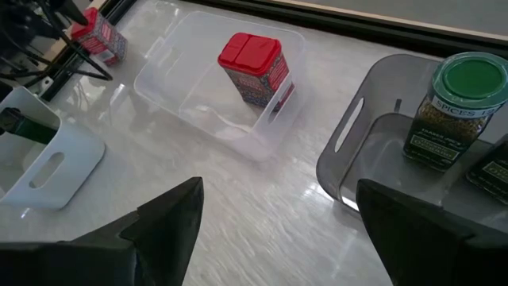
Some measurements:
Would an arrow drawn from the gripper pointing toward the green-lidded jar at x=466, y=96 aim to the right or left?
A) left B) right
Answer:
B
If the gripper swept sideways toward the green-lidded jar, which of its sides, right or left, would the gripper reach first, as seen from the camera?
A) left B) right
Answer:
A
